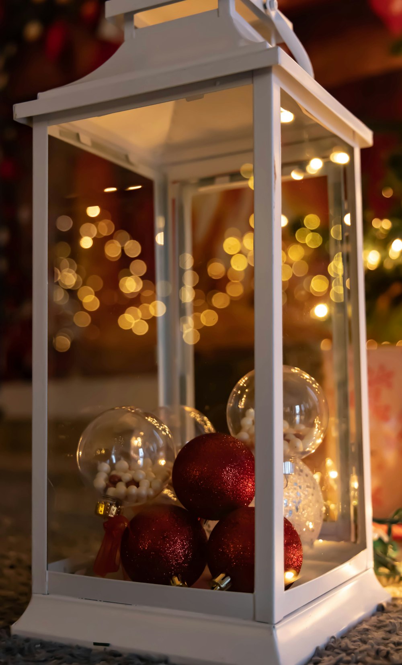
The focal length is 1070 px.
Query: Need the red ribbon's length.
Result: 4.5 cm.
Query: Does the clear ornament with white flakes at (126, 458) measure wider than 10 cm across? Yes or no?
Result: No.
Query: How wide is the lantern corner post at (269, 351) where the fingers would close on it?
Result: 1.5 cm.
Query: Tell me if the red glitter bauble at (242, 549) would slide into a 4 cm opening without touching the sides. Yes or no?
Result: No.
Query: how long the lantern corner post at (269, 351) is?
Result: 35.1 cm.
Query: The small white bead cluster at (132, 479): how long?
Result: 5.3 cm.
